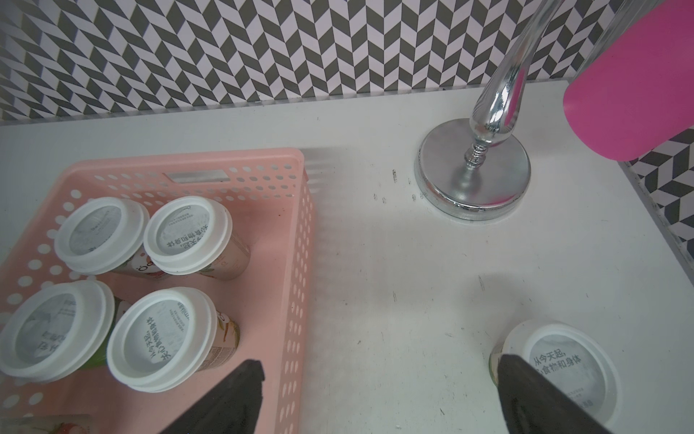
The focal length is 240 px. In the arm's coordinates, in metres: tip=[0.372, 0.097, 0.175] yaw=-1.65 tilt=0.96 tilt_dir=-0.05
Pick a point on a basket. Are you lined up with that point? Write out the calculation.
Basket: at (296, 232)
Where the gripper would land if it went straight down: (371, 367)
Error right in the image ≈ -0.067 m
Error up in the image ≈ 0.099 m
Image right, in the arm's axes = (cos(yaw), sin(yaw)) = (cos(-1.65), sin(-1.65)) = (-0.079, -0.997)
Image up, in the arm's axes = (-sin(yaw), cos(yaw)) = (0.997, -0.079)
Move = error right × image right + error up × image up = -0.067 × (-0.079, -0.997) + 0.099 × (0.997, -0.079) = (0.104, 0.059) m
Goal = tip + move = (0.372, 0.097) + (0.104, 0.059) = (0.476, 0.156) m
Length of the move = √(0.104² + 0.059²) = 0.120 m
Lined up (within 0.02 m)? 0.120 ≥ 0.02, so no
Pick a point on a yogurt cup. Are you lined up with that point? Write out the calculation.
Yogurt cup: at (563, 371)
Where the gripper would land if it went straight down: (371, 367)
Error right in the image ≈ 0.140 m
Error up in the image ≈ -0.002 m
Image right, in the arm's axes = (cos(yaw), sin(yaw)) = (cos(-1.65), sin(-1.65)) = (-0.079, -0.997)
Image up, in the arm's axes = (-sin(yaw), cos(yaw)) = (0.997, -0.079)
Move = error right × image right + error up × image up = 0.140 × (-0.079, -0.997) + (-0.002) × (0.997, -0.079) = (-0.013, -0.139) m
Goal = tip + move = (0.372, 0.097) + (-0.013, -0.139) = (0.359, -0.042) m
Length of the move = √((-0.013)² + (-0.139)²) = 0.140 m
Lined up (within 0.02 m)? 0.140 ≥ 0.02, so no
